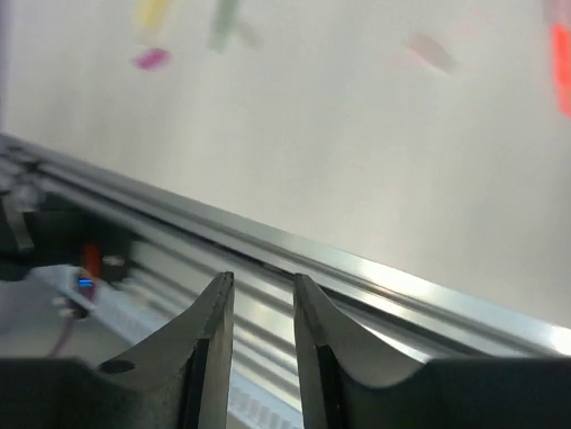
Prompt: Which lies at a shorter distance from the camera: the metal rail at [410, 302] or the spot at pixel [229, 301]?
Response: spot at pixel [229, 301]

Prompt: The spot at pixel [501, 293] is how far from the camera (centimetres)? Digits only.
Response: 26

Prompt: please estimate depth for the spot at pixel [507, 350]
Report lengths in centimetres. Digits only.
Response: 26

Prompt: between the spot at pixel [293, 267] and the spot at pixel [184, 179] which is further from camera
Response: spot at pixel [184, 179]

